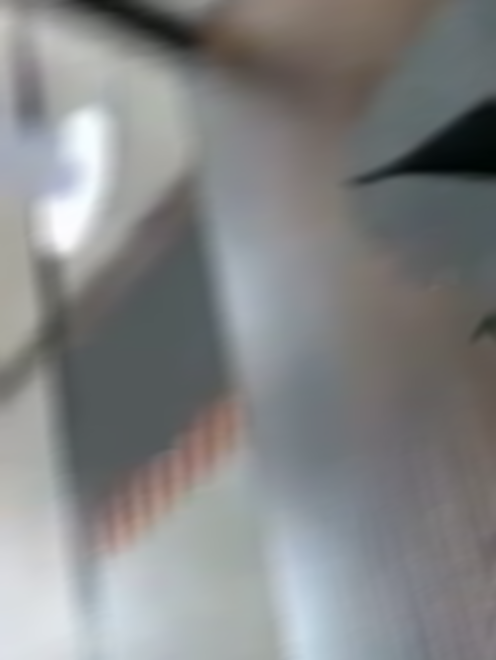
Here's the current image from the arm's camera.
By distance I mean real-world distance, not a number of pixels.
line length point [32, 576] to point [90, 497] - 0.26 m
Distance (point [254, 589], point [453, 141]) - 1.69 m
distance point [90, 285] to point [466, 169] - 2.28 m
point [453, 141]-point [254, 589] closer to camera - point [453, 141]
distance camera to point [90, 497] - 2.16 m
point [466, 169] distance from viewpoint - 0.08 m
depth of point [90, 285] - 2.33 m
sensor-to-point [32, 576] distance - 2.28 m
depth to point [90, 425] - 2.21 m
